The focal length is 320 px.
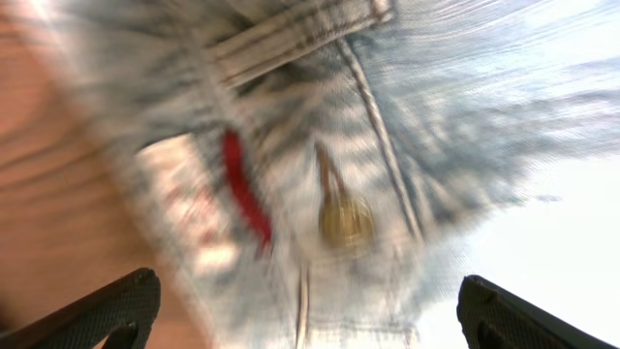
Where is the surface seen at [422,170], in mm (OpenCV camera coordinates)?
(42, -2, 120)

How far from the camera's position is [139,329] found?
0.085 metres

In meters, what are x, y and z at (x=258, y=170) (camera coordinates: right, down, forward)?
(-0.020, -0.002, 0.121)

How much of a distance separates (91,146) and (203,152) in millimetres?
43

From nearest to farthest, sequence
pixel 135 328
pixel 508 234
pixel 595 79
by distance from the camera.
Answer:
pixel 135 328 → pixel 595 79 → pixel 508 234

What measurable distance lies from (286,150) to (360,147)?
0.091 ft

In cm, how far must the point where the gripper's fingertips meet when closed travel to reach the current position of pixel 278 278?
5.2

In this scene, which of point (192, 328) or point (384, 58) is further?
point (192, 328)

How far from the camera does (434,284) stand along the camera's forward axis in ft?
0.470

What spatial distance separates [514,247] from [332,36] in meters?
0.115

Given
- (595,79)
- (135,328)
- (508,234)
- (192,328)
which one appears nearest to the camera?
(135,328)

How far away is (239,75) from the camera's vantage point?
0.106 meters

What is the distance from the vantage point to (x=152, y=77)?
4.21 inches

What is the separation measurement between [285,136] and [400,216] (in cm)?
5.7

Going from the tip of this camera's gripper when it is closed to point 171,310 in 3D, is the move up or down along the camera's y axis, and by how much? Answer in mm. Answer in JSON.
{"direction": "down", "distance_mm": 32}

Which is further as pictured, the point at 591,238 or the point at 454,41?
the point at 591,238

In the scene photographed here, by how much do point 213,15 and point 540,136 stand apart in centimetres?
12.0

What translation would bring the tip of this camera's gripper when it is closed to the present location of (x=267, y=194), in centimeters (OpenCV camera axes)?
(-1.6, -2.6, 3.0)

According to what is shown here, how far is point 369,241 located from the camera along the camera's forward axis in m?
0.134

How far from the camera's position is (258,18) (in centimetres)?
9.9

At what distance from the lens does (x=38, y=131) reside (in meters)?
0.116

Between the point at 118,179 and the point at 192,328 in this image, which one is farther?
the point at 192,328

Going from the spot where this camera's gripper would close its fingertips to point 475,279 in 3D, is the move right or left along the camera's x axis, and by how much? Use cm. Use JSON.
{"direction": "right", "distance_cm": 4.7}

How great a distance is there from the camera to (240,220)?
5.13 inches

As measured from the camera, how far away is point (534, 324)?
65 mm

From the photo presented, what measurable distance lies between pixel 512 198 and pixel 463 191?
0.81 inches

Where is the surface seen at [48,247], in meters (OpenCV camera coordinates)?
(-0.117, 0.032, 0.138)
